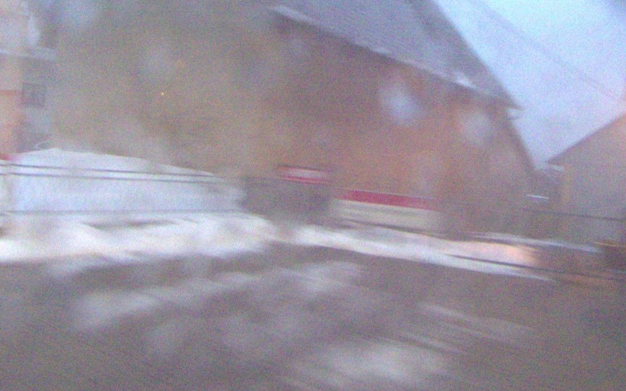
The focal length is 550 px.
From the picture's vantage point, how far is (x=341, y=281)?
9.21 m

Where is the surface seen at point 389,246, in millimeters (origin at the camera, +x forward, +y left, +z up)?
(9082, -1285, -818)

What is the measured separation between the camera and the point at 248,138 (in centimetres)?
1096

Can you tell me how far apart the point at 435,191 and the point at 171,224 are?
4.14m

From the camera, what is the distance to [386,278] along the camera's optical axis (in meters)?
8.97

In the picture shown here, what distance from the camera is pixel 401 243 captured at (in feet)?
29.6

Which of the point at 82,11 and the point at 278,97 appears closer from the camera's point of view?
the point at 278,97

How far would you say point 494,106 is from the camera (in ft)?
63.6

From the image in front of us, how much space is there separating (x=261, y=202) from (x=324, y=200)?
1.40 meters

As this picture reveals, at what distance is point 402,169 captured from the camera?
909 cm

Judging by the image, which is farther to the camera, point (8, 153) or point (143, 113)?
point (143, 113)

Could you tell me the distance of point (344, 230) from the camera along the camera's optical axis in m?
9.41

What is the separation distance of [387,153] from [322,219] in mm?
2838

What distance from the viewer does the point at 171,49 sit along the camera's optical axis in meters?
12.6

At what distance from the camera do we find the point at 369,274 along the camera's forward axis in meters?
9.12

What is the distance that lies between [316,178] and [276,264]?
236 centimetres

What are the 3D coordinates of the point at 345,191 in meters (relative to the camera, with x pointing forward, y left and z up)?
(9.46, -0.57, 0.08)

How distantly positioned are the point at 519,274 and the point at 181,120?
25.0 ft

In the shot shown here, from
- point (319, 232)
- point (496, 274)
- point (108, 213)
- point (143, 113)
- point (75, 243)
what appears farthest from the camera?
point (143, 113)

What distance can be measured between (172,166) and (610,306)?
9.40 m

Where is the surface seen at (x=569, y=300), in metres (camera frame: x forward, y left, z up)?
(6.80, -3.25, -1.27)

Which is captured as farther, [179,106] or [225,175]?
[179,106]

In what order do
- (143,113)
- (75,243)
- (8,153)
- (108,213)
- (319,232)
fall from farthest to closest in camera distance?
1. (143,113)
2. (319,232)
3. (108,213)
4. (75,243)
5. (8,153)
